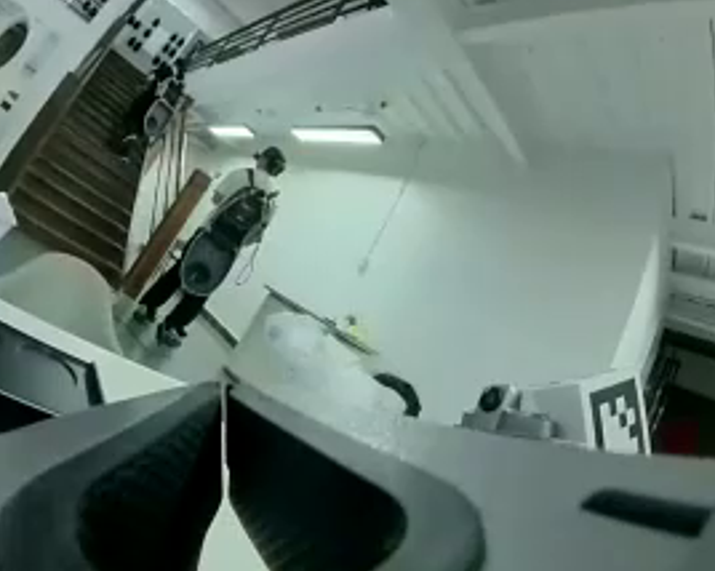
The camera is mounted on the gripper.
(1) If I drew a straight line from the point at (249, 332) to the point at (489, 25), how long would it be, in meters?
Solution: 2.636m.
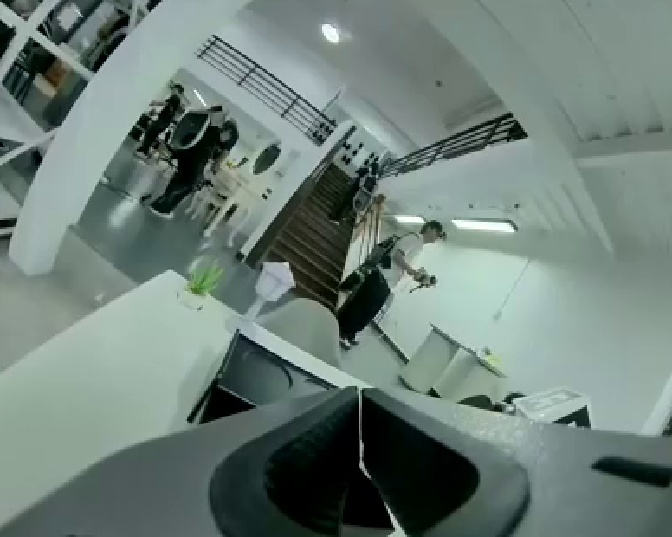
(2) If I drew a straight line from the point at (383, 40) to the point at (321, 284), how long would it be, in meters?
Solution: 5.480m.
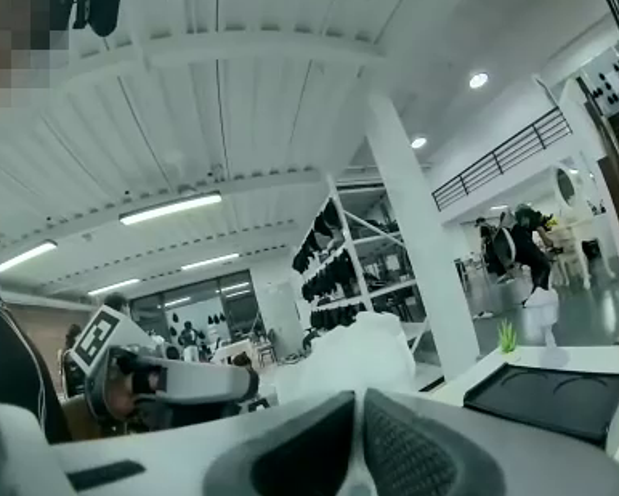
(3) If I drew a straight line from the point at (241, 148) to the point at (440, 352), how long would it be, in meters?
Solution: 2.730m.
